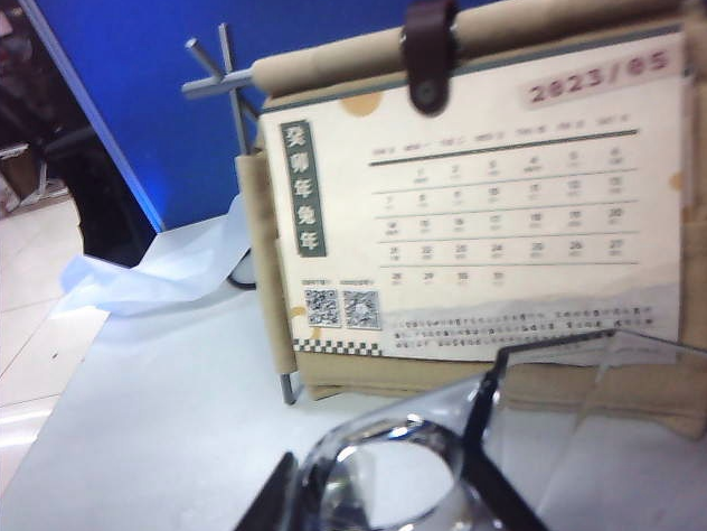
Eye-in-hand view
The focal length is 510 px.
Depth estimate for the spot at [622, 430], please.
The depth is 19.6 cm.

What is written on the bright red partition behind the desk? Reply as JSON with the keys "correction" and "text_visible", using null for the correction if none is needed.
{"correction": "The partition is blue, not red.", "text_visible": false}

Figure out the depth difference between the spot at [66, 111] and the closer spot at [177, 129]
Estimated 54.1 cm.

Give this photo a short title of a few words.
Desk calendar on a white table

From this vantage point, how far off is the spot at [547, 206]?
Looks like 18.2 cm.

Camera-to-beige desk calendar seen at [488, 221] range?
19.3 cm.

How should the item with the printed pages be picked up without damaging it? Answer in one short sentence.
Grip it gently by its sturdy frame and avoid creasing the paper.

